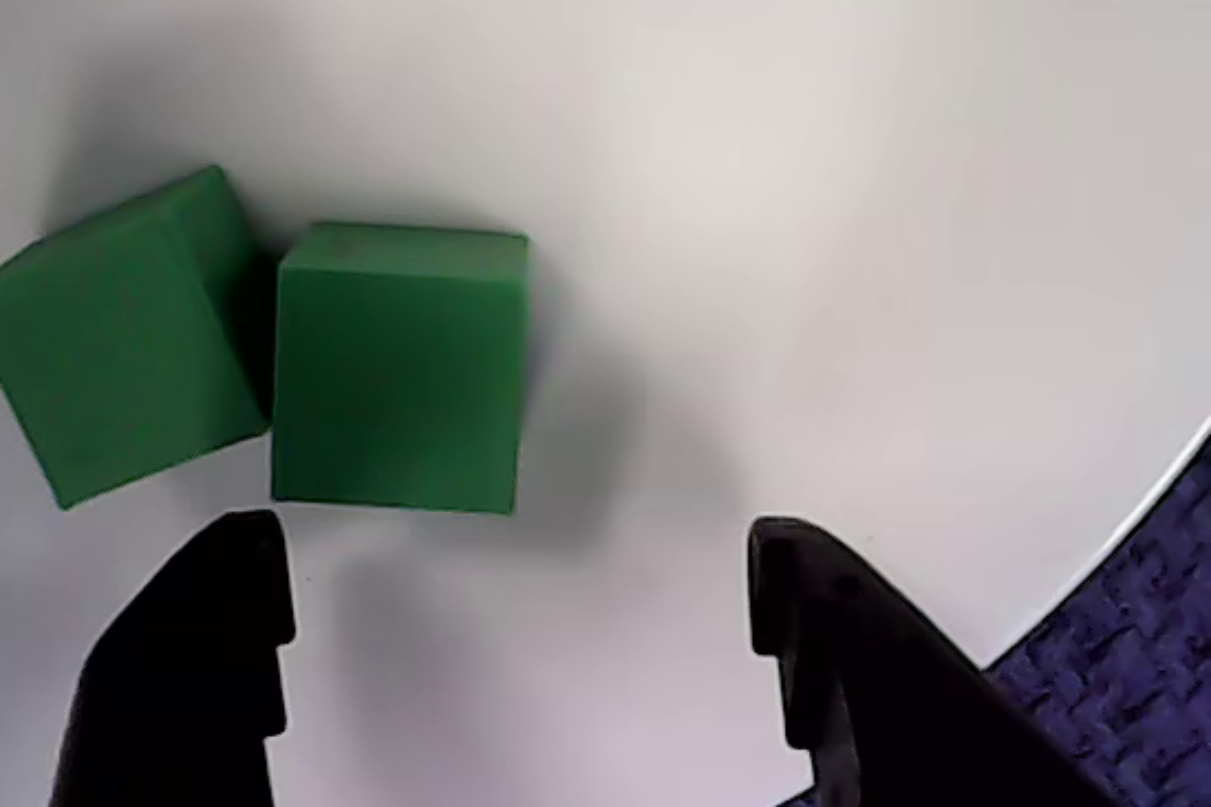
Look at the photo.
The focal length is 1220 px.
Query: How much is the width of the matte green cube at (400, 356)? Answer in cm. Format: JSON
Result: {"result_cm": 2.1}
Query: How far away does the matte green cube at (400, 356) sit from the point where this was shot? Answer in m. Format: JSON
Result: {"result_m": 0.101}
